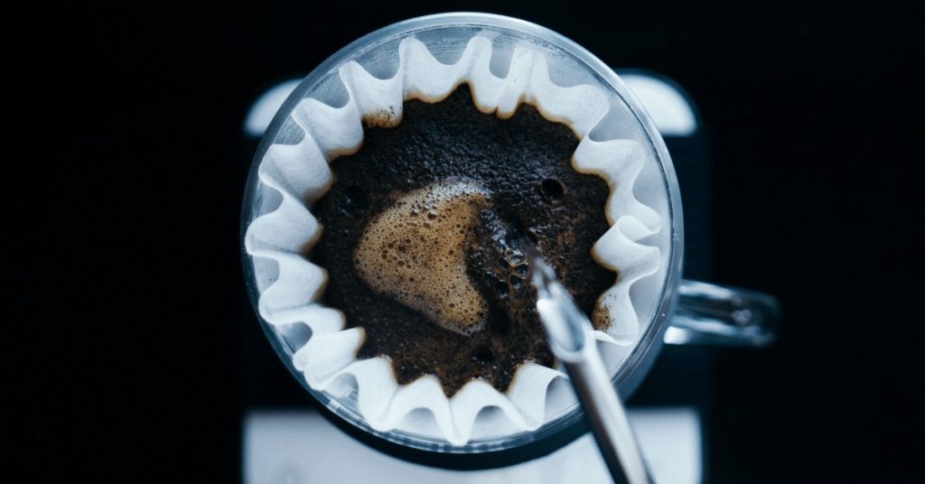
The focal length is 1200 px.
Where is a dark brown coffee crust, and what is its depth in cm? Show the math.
Pixel: (493, 263)
Endpoints: (393, 368), (535, 110)
Span in pixels = √((535 - 393)² + (368 - 110)²) = 294 px
Actual span ≈ 7.5 cm
Distance = focal length × actual span / span in pixels = 1200 × 7.5 / 294 = 30.6 cm
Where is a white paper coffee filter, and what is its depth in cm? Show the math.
Pixel: (385, 108)
Endpoints: (259, 308), (651, 160)
Span in pixels = √((651 - 259)² + (308 - 160)²) = 419 px
Actual span ≈ 10.3 cm
Distance = focal length × actual span / span in pixels = 1200 × 10.3 / 419 = 29.5 cm
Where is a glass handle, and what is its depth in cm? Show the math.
Pixel: (723, 317)
Endpoints: (671, 314), (779, 319)
Span in pixels = √((779 - 671)² + (319 - 314)²) = 108 px
Actual span ≈ 2.8 cm
Distance = focal length × actual span / span in pixels = 1200 × 2.8 / 108 = 31.1 cm
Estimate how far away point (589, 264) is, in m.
0.301
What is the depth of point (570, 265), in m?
0.301
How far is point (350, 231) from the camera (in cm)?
30.6
